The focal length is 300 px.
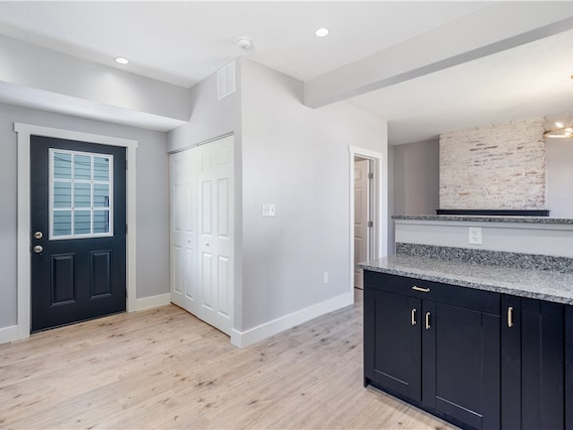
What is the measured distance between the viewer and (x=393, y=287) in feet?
6.63

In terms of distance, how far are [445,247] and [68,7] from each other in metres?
3.19

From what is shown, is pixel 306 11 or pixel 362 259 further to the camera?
pixel 362 259

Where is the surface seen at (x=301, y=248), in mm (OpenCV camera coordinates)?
(166, 379, 3406)

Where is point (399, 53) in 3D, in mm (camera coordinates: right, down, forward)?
(965, -1386, 2613)

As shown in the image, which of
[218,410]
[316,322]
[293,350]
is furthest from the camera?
[316,322]

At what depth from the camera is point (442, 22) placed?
7.65ft

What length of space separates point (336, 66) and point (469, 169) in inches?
151

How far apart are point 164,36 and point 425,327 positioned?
2911 mm

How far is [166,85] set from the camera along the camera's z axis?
332 cm

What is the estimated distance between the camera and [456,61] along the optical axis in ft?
7.87

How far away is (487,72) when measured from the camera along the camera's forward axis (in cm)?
321

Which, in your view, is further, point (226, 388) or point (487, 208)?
point (487, 208)

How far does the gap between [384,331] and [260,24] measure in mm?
2450

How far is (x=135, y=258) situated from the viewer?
3723 millimetres

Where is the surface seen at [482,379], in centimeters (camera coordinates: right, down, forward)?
(108, 91, 170)

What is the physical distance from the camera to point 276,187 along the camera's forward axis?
3119 millimetres

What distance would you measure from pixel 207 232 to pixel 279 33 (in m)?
2.08

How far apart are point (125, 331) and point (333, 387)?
2.26 meters

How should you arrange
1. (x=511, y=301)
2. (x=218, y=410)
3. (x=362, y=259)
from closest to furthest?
1. (x=511, y=301)
2. (x=218, y=410)
3. (x=362, y=259)

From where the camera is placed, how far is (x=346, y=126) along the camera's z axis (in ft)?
13.1

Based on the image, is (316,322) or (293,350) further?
(316,322)

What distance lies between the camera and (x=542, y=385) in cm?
154
